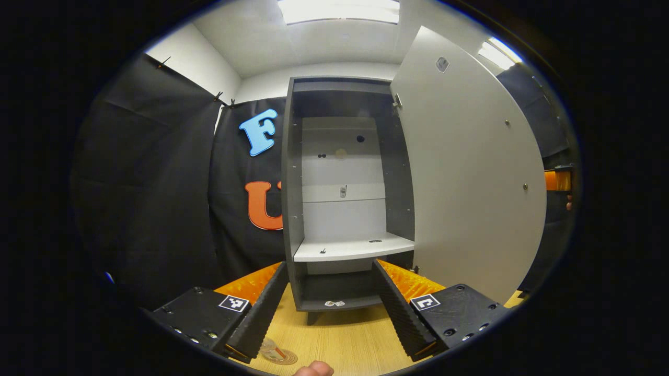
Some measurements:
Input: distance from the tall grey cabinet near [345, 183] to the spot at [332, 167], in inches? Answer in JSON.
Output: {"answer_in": 3.4}
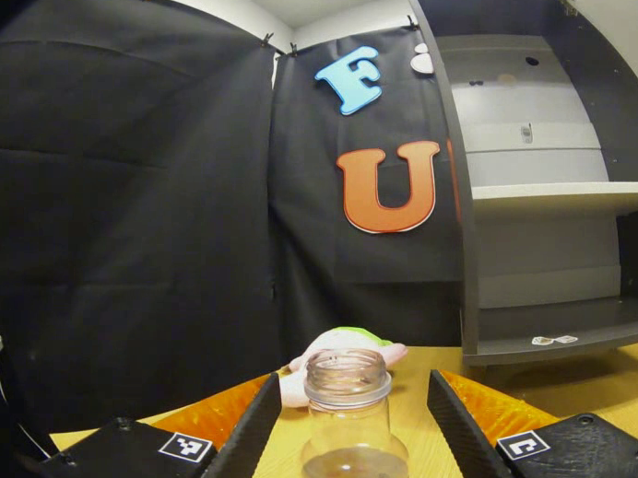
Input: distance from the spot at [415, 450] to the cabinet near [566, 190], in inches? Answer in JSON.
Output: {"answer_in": 16.0}
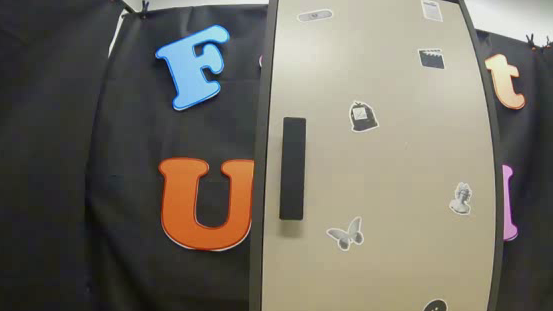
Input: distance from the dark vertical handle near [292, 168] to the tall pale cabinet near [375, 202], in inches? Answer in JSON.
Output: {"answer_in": 4.9}
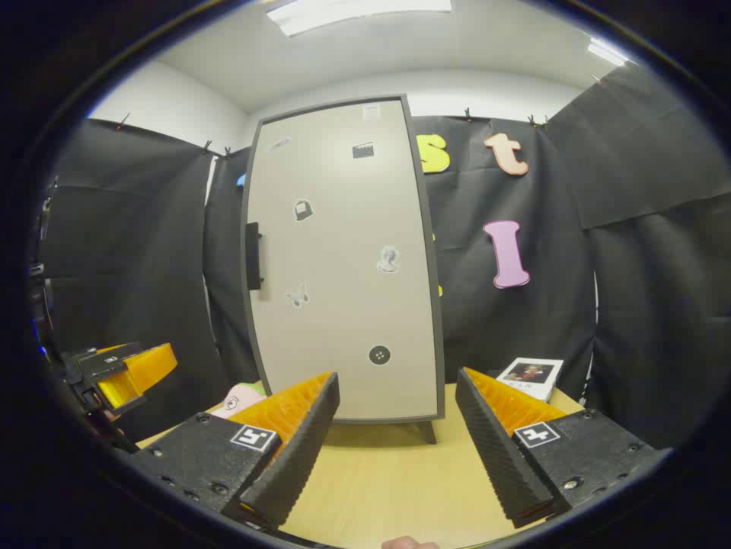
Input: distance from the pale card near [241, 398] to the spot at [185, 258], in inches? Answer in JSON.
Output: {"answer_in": 31.3}
